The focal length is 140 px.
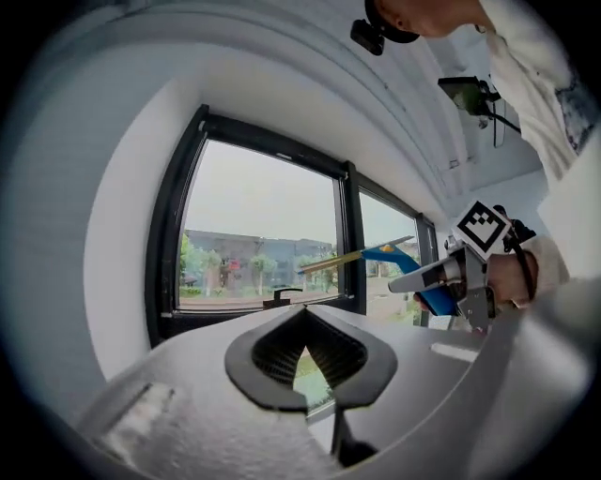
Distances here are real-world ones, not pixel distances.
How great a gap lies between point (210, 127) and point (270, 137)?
0.954 ft

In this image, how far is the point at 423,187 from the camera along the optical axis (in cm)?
107.0

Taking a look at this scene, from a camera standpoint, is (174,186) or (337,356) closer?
(337,356)

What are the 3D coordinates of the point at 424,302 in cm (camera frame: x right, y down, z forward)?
(21.8, 11.7, 19.2)

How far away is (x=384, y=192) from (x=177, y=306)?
1.58 m

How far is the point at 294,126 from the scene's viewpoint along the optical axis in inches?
24.14

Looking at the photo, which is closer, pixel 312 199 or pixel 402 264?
pixel 402 264

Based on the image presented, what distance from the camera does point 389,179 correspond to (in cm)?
103.3

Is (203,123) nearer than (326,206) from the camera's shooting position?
Yes

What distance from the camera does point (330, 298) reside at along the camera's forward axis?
66.1 cm

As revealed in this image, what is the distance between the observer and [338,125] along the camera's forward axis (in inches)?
23.47

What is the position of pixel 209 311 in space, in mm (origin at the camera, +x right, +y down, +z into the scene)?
(-317, 258, 404)

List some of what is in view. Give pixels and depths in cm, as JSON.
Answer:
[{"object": "squeegee", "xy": [395, 255], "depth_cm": 21.0}]

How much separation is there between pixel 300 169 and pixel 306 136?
0.621ft

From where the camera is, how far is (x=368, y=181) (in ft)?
3.39

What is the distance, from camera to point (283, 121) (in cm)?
58.2

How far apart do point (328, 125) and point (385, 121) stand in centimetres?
30.8

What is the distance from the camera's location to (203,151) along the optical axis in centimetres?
48.8
